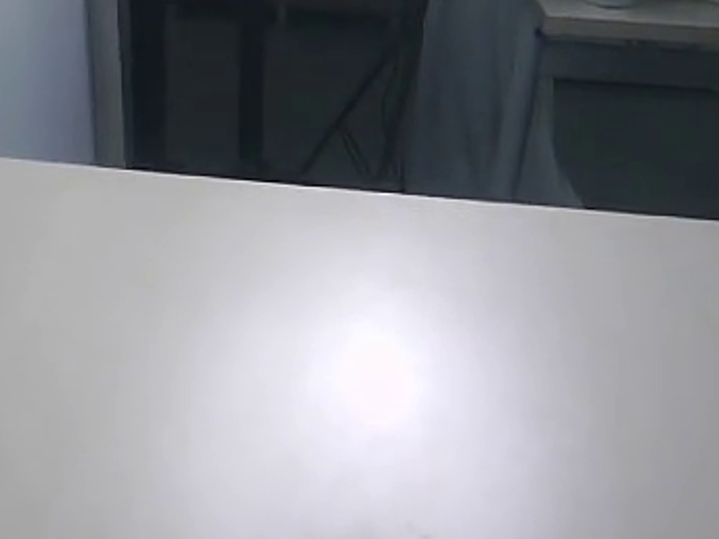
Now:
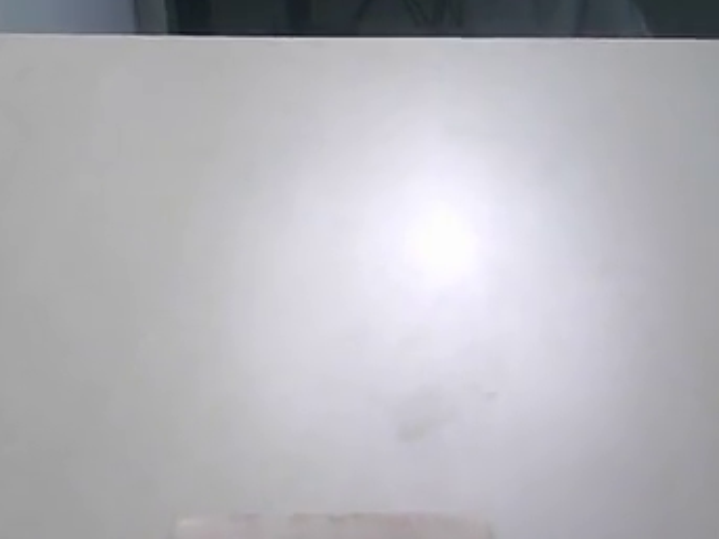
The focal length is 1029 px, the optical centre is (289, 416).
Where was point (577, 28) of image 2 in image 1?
[512, 193]
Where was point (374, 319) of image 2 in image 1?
[313, 454]
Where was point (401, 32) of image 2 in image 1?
[348, 184]
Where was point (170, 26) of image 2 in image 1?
[128, 161]
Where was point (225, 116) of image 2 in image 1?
[178, 250]
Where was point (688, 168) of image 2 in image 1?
[615, 331]
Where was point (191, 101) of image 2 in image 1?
[146, 234]
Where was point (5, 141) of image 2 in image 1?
out of view
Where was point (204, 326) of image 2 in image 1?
[144, 450]
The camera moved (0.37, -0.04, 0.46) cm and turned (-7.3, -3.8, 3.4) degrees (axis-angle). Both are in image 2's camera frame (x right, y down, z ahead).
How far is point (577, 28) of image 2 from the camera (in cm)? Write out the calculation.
In image 1: (512, 193)
Lens distortion: small
With the camera's turn undone = (512, 193) rotated by (7.3, 3.8, -3.4) degrees = (576, 30)
Parallax in y = 30 - 28 = 2 px, too small to triangulate
Depth by eye ~ 189.0 cm
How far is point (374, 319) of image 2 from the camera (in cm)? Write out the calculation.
In image 1: (313, 454)
Lens distortion: small
With the camera's turn undone = (313, 454) rotated by (7.3, 3.8, -3.4) degrees = (380, 319)
Parallax in x = 380 - 374 = 6 px, too small to triangulate
Depth by eye ~ 54.3 cm
